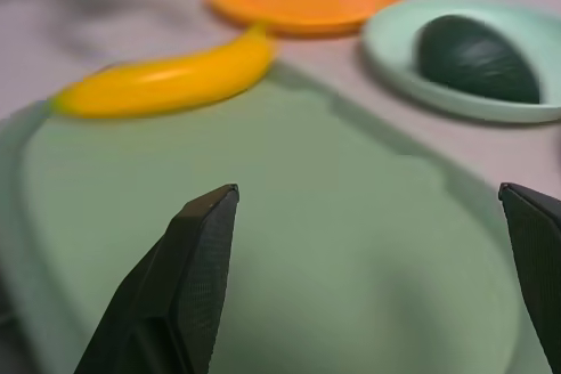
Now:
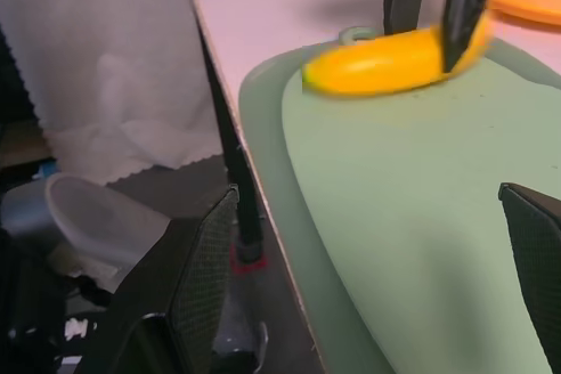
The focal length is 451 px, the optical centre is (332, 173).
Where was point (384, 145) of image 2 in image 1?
[145, 181]
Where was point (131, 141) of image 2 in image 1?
out of view
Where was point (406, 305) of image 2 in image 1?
hidden
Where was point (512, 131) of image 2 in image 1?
[277, 141]
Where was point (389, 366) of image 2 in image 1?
out of view
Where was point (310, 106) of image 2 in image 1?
[61, 157]
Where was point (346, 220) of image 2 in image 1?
[100, 271]
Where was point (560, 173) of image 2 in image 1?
[321, 171]
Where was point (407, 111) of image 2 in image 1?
[171, 141]
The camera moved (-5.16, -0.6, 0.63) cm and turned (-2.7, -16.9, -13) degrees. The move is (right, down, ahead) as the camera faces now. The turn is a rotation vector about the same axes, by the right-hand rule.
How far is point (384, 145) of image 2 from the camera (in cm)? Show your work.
Match in image 1: (145, 181)
Lens distortion: small
With the camera's turn undone = (145, 181) rotated by (2.7, 16.9, 13) degrees = (291, 135)
Parallax in x = 291 - 384 = -93 px
Pixels from centre = 291 - 332 = -41 px
Depth = (focal length * move right - pixels from centre * move ahead) / parallax = (451 * (-5.16) - (-41) * 0.63) / (-93) = (-2327.16 - (-25.83)) / (-93) = -2301.33 / (-93) = 24.7 cm
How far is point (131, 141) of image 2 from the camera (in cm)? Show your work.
Match in image 1: out of view, so can't triangulate
Depth by eye ≈ 125.2 cm
